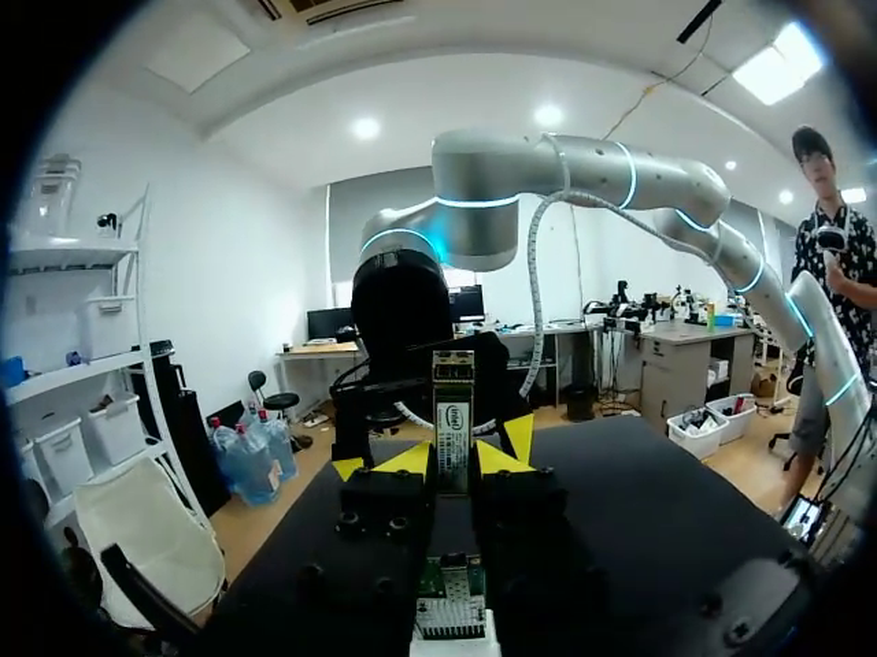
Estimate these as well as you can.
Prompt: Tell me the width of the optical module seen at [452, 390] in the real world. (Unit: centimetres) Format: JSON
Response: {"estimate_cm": 1.5}

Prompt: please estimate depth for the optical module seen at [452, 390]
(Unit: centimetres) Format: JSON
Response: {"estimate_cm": 11.7}

